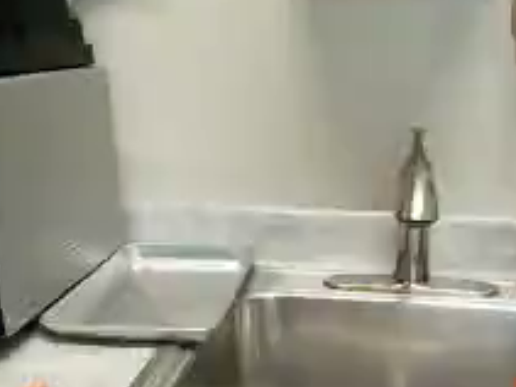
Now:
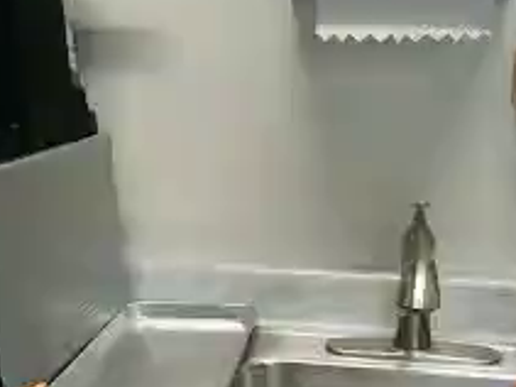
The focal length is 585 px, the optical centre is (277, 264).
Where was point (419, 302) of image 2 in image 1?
[418, 214]
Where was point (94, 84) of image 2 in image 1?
[89, 18]
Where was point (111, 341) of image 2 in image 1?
[108, 277]
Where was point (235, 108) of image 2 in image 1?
[233, 43]
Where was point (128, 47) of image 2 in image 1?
out of view
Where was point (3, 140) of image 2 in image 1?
out of view
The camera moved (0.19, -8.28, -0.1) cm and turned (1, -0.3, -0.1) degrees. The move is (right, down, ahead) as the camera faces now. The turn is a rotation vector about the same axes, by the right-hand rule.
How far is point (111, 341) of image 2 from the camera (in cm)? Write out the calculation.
Match in image 1: (108, 277)
Lens distortion: small
Corrected for the turn = (108, 277) rotated by (-1, 0.3, 0.1) degrees = (111, 287)
Shift in y = 287 - 341 = -54 px
Pixels from centre = 287 - 264 = 23 px
Depth = (focal length × move down - pixels from centre × move ahead) / shift = (585 × (-8.28) - 23 × (-0.1)) / (-54) = (-4843.8 - (-2.3)) / (-54) = -4841.5 / (-54) = 89.7 cm
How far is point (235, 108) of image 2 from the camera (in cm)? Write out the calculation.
Match in image 1: (233, 43)
Lens distortion: small
Corrected for the turn = (233, 43) rotated by (-1, 0.3, 0.1) degrees = (237, 55)
Shift in y = 55 - 108 = -53 px
Pixels from centre = 55 - 264 = -209 px
Depth = (focal length × move down - pixels from centre × move ahead) / shift = (585 × (-8.28) - (-209) × (-0.1)) / (-53) = (-4843.8 - 20.9) / (-53) = -4864.7 / (-53) = 91.8 cm
